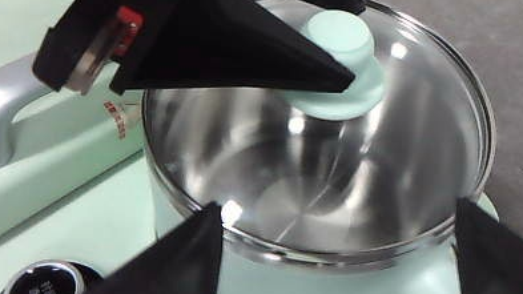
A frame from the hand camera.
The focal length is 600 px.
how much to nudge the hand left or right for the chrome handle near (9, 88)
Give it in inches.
5.9 in left.
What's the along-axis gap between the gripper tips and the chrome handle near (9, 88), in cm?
About 15.1 cm.
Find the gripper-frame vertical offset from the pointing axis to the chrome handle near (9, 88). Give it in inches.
1.3 in down.
